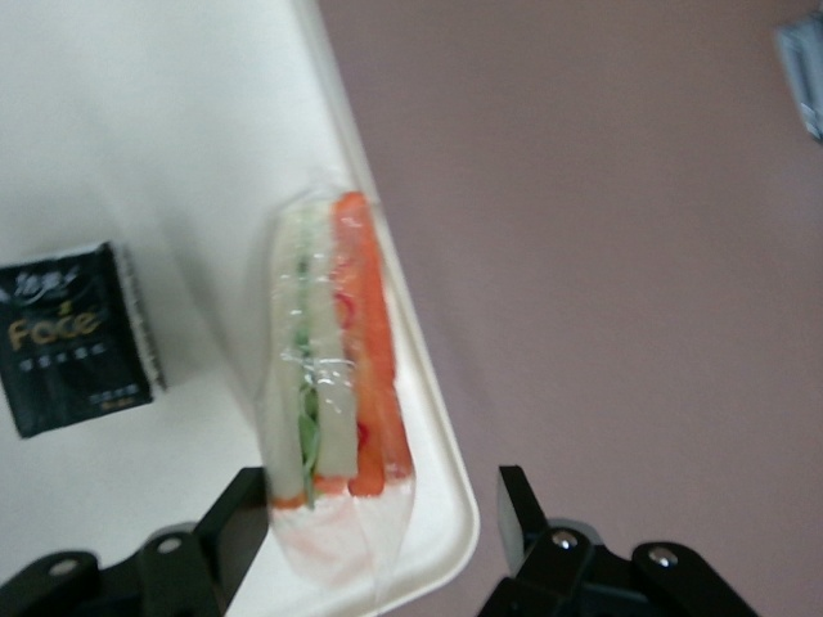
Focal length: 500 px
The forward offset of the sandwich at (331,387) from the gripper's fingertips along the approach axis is 0.7 centimetres.
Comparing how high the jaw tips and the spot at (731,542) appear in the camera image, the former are higher.
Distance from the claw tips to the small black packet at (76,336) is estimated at 14.5 centimetres.
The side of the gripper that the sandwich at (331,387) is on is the left.
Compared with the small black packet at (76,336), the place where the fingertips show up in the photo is lower.
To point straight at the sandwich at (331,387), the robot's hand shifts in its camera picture up.
